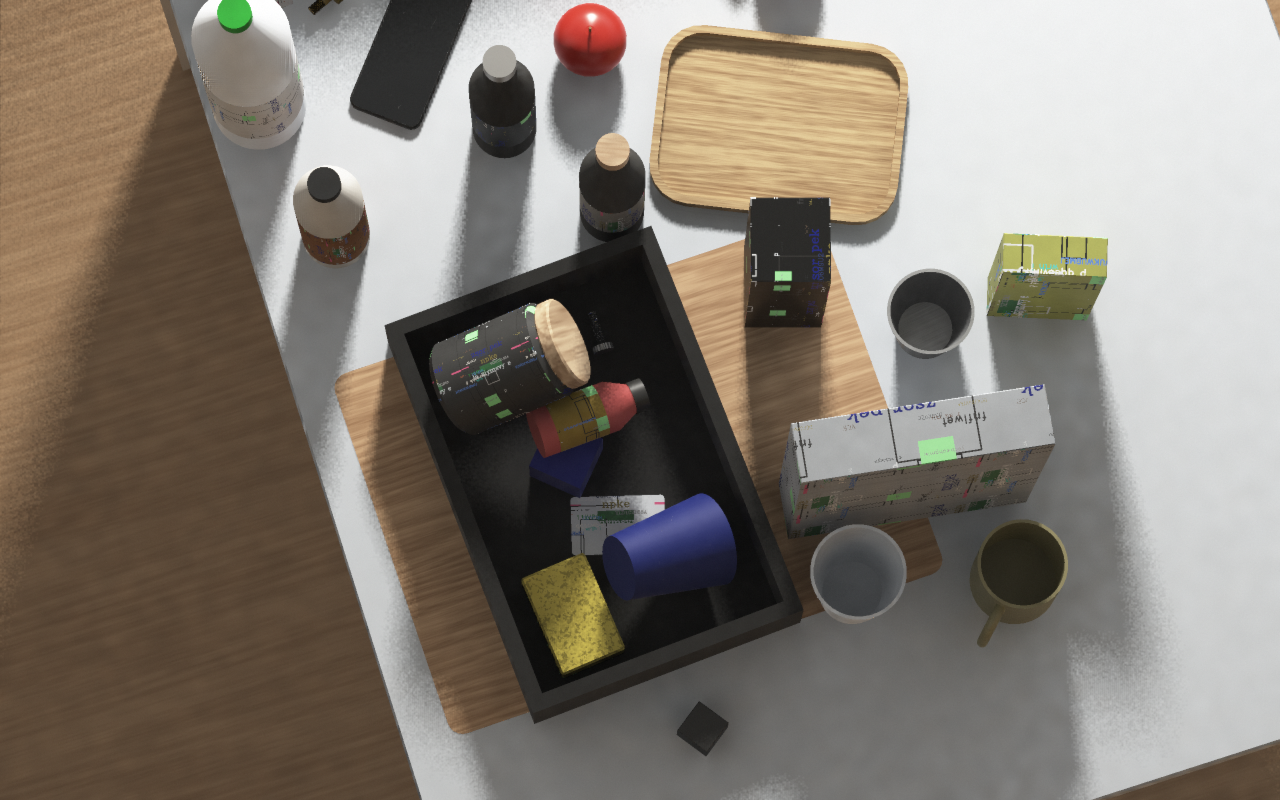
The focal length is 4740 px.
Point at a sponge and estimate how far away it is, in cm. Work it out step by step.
Location: (573, 615)
Opposite edges: (551, 566), (594, 665)
Apparent size = sqrt((594 - 551)**2 + (665 - 566)**2) = 108 px
True size ~ 9.9 cm
Distance = focal length * true size / apparent size = 4740 * 9.9 / 108 = 434.5 cm
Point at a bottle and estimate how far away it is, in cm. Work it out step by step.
Location: (331, 216)
Opposite edges: (298, 225), (364, 208)
Apparent size = sqrt((364 - 298)**2 + (225 - 208)**2) = 68 px
True size ~ 6.1 cm
Distance = focal length * true size / apparent size = 4740 * 6.1 / 68 = 425.2 cm
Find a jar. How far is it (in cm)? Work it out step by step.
Location: (509, 366)
Opposite edges: (438, 396), (580, 336)
Apparent size = sqrt((580 - 438)**2 + (396 - 336)**2) = 154 px
True size ~ 13.9 cm
Distance = focal length * true size / apparent size = 4740 * 13.9 / 154 = 427.8 cm
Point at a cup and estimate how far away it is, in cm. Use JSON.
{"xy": [930, 312], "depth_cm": 438.8}
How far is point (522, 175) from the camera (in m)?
4.414
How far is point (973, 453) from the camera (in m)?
4.073
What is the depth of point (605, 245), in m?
4.325
